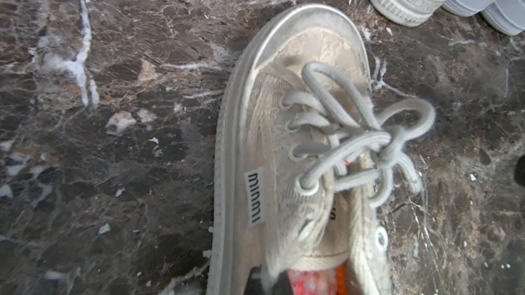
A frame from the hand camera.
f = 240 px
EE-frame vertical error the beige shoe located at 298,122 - 4.6 cm up
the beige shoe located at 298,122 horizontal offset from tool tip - 1.6 cm right
